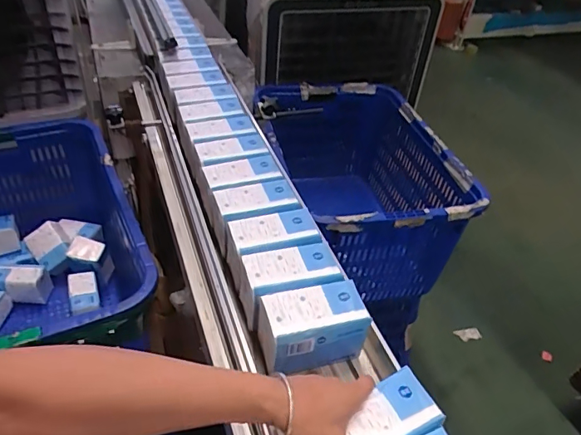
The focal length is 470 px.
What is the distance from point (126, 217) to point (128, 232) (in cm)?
3.0

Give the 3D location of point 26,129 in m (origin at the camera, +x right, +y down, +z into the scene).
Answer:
(-0.682, -0.227, 1.208)

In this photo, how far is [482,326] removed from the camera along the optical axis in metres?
1.820

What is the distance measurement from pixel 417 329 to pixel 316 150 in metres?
0.748

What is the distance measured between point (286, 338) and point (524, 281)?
5.480 feet

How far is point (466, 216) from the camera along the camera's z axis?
1.085 metres

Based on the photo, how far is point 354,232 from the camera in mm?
1046

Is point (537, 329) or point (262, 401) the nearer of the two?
point (262, 401)

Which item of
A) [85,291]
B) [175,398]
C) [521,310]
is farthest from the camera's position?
[521,310]

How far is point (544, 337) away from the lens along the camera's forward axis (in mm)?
1703

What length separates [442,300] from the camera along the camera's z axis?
70.35 inches

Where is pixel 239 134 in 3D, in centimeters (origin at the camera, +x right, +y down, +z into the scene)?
(-9.0, -14.8, 82.6)

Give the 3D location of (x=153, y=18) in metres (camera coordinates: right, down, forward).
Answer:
(-0.376, -0.546, 1.281)

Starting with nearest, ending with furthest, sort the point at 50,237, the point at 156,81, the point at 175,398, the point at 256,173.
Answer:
the point at 175,398
the point at 256,173
the point at 156,81
the point at 50,237

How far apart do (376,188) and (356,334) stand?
1.211 m

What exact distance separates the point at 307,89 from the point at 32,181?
0.873 metres

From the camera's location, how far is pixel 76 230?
1378 mm

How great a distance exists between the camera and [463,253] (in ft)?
6.848

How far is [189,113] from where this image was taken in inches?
34.02

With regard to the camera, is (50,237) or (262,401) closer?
(262,401)

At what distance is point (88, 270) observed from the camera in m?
1.204

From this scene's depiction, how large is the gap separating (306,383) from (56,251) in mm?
1045

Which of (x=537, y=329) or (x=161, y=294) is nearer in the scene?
(x=161, y=294)
